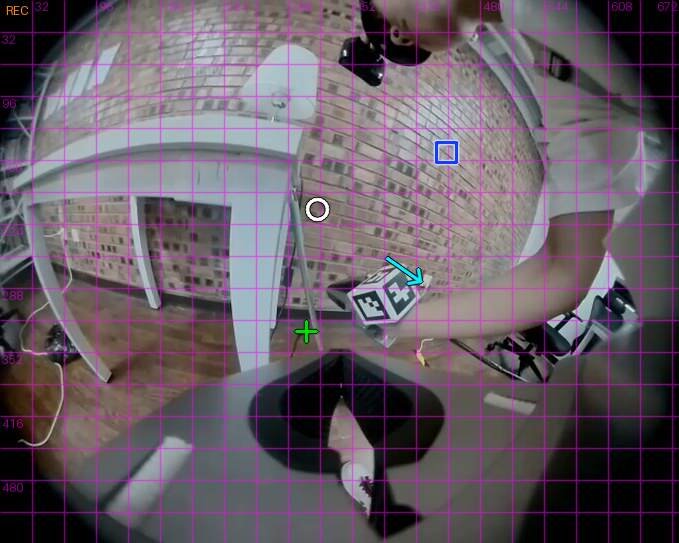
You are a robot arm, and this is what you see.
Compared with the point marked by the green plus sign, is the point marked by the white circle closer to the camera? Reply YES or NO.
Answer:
YES.
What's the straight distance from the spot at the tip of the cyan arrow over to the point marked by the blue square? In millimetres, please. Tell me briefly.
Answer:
Close to 872 mm.
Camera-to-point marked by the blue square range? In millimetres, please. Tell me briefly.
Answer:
Maybe 707 mm.
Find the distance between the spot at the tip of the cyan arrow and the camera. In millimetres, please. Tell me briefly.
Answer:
It's 1092 mm away.
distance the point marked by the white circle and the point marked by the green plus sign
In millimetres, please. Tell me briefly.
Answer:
Roughly 658 mm in a straight line.
